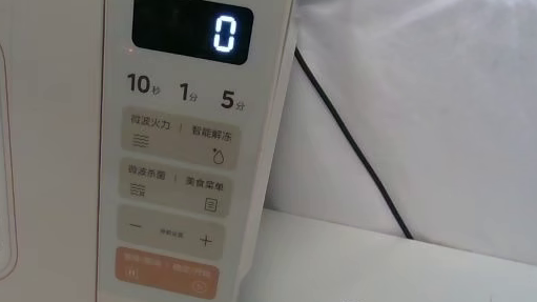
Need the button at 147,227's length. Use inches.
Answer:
2.3
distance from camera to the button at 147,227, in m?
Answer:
0.227
